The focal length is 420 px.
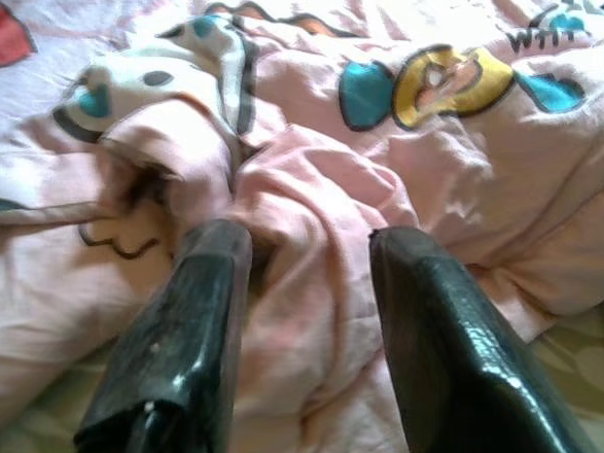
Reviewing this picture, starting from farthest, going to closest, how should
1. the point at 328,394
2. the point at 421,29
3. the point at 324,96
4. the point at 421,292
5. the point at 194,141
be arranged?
1. the point at 421,29
2. the point at 324,96
3. the point at 194,141
4. the point at 328,394
5. the point at 421,292

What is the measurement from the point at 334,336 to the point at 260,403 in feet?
0.139

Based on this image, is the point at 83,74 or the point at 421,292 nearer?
the point at 421,292

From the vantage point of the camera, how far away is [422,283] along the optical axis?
6.9cm

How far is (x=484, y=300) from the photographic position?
0.214 ft

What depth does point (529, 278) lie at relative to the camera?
24.7cm

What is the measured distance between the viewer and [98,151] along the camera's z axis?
0.896 feet

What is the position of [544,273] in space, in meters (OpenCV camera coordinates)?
(0.140, 0.027, 0.243)

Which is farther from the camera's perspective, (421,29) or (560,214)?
(421,29)

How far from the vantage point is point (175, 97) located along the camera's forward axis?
0.246m

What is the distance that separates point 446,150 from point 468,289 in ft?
0.649

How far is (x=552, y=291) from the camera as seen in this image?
0.798 feet

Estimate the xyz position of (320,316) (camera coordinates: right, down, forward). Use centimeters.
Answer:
(0.7, 3.7, 17.2)

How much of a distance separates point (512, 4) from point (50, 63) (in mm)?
467

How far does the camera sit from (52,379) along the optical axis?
22.3 centimetres

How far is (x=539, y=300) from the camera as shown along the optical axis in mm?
245

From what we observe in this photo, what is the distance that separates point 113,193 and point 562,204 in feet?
0.855

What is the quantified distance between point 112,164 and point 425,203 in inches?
7.27

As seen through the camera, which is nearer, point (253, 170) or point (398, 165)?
point (253, 170)

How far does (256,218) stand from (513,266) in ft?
0.529

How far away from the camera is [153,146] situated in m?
0.220

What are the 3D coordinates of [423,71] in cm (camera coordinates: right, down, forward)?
(8.0, -10.3, 27.6)

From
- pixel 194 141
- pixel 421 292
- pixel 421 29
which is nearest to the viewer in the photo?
pixel 421 292
